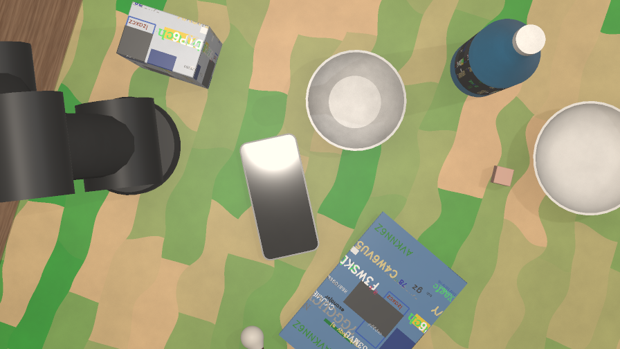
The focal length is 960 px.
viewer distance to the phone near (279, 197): 127 centimeters
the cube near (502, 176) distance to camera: 125 centimeters
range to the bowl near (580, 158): 127 centimeters
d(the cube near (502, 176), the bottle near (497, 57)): 25 centimeters
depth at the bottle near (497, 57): 105 centimeters
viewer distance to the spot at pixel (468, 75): 116 centimeters
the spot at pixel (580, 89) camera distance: 127 centimeters
